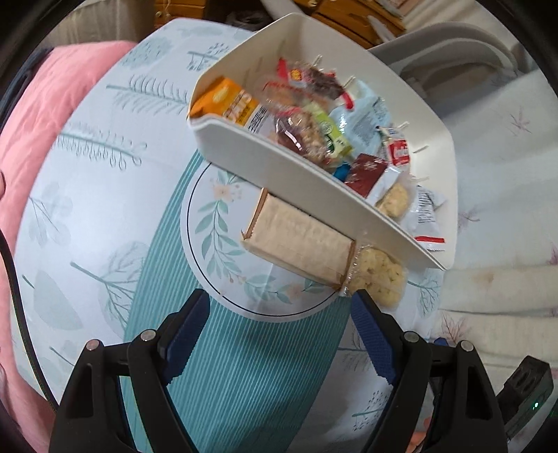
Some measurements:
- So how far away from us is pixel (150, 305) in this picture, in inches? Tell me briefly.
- Depth: 6.7 inches.
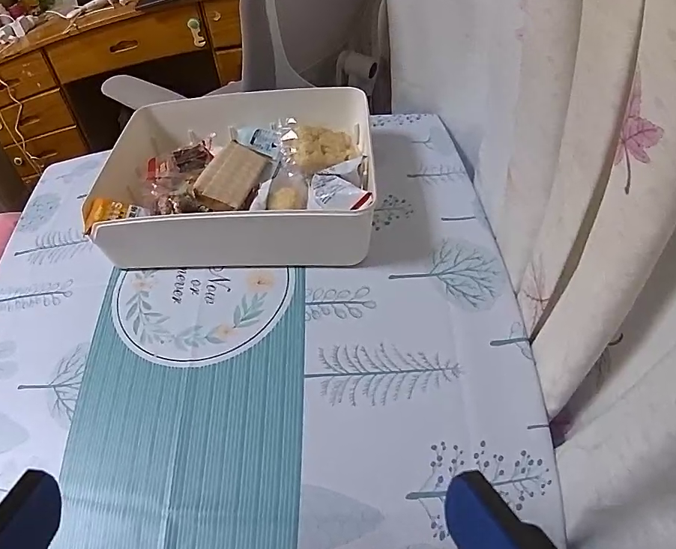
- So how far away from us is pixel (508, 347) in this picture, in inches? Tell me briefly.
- Depth: 17.0 inches.
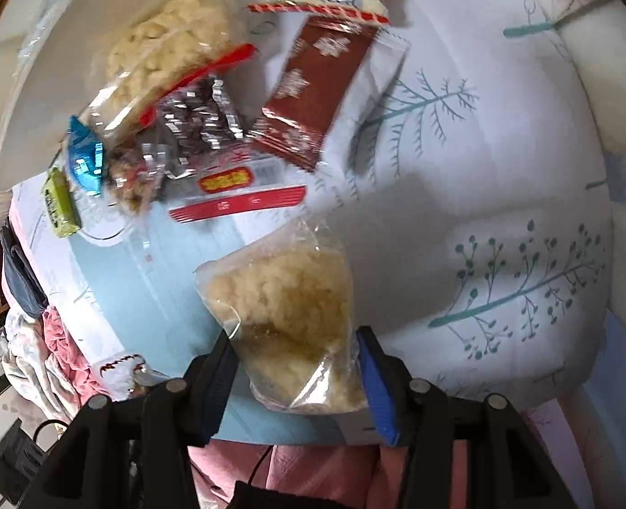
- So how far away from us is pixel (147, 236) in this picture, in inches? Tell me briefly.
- Depth: 7.4 inches.
